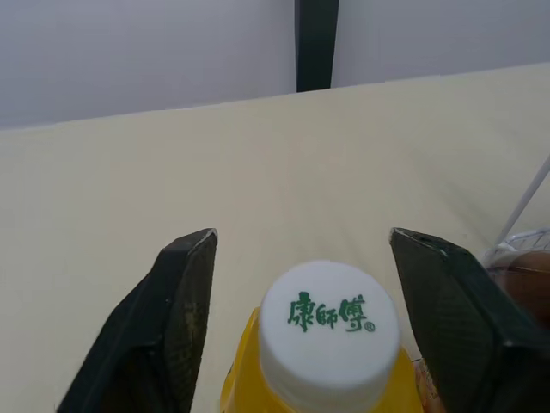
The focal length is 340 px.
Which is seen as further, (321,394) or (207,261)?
(207,261)

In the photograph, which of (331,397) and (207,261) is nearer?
(331,397)

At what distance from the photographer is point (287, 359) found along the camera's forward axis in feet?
0.21

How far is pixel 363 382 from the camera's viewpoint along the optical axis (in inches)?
2.48

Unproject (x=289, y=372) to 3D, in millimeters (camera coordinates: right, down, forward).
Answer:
(2, 31, 64)

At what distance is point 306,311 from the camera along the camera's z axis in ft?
0.24

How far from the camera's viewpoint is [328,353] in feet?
0.22

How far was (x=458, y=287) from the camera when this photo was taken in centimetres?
6.7

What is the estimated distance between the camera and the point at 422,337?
83 millimetres

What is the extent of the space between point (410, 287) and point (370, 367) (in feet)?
0.11

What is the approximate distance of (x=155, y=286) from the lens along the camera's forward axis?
2.62 inches

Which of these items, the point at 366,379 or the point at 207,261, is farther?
the point at 207,261

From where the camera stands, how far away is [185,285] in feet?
0.23

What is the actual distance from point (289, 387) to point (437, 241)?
4.9cm

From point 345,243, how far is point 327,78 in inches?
17.98

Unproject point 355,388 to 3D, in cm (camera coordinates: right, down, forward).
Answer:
(1.5, 3.4, 6.3)

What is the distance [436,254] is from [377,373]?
0.100ft

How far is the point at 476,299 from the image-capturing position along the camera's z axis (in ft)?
0.21

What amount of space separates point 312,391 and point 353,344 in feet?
0.04

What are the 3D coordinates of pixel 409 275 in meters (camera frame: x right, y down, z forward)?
(0.036, 0.018, 0.090)

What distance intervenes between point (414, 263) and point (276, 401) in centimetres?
4.8
